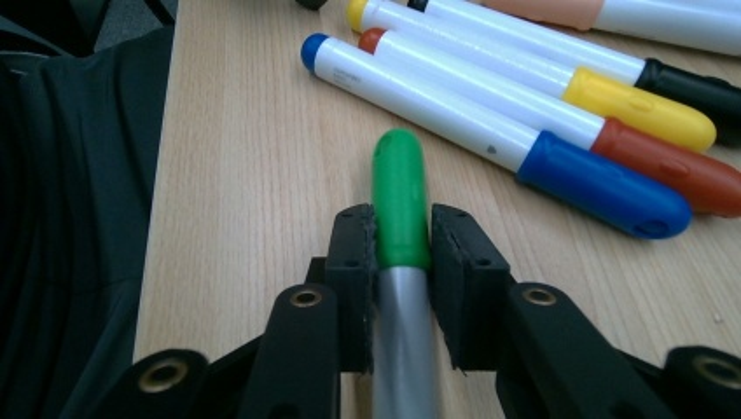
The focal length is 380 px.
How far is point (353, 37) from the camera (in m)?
0.159
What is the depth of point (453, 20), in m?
0.146
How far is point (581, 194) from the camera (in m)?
0.113
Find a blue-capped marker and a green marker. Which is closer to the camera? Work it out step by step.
Blue-capped marker: at (603, 187), depth ≈ 11.0 cm
Green marker: at (404, 383), depth ≈ 7.4 cm
Depths: 7.4 < 11.0
Closer to the camera: green marker
